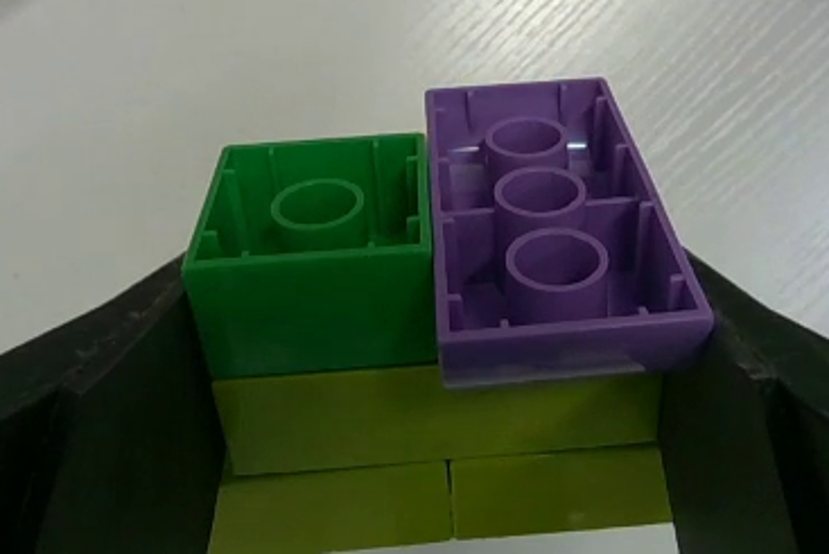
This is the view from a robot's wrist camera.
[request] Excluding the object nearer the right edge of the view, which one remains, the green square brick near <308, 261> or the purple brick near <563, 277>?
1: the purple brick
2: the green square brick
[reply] 2
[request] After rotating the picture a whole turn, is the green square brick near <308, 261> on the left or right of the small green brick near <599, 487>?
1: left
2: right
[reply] 1
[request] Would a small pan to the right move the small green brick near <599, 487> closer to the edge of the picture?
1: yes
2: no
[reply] 2
